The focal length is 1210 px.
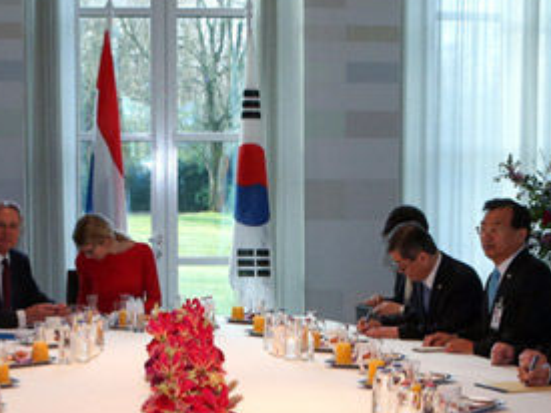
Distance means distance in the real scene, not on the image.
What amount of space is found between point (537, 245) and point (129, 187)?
9.91 feet

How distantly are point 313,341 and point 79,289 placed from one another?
7.34ft

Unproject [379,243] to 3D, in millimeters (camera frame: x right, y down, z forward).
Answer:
(757, 275, 8912)

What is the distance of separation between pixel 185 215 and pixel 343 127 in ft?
4.65

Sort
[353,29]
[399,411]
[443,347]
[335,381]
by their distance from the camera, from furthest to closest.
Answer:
[353,29] > [443,347] > [335,381] > [399,411]

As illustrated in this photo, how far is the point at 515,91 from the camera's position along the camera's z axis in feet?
30.1

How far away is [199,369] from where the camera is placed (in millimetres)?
3247

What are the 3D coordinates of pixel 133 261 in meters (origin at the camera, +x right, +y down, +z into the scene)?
(-0.82, 0.32, 6.94)

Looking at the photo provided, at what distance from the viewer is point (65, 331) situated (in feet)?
16.5

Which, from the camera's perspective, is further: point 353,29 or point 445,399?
point 353,29

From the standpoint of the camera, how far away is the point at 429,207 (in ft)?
29.7

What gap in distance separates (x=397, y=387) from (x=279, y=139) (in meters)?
5.64

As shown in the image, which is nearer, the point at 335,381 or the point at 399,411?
the point at 399,411

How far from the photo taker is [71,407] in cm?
396

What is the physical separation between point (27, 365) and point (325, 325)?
5.54 ft

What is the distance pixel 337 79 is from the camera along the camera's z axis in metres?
8.82

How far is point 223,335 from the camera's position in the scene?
6.07 m

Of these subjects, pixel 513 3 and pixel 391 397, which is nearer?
pixel 391 397

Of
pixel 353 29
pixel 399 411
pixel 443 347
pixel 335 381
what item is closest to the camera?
pixel 399 411

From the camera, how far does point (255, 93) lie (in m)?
8.92

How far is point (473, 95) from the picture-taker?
29.9 feet

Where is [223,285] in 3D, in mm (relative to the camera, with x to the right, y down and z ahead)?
(-404, 614, 9330)

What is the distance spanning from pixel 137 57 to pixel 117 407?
548 centimetres
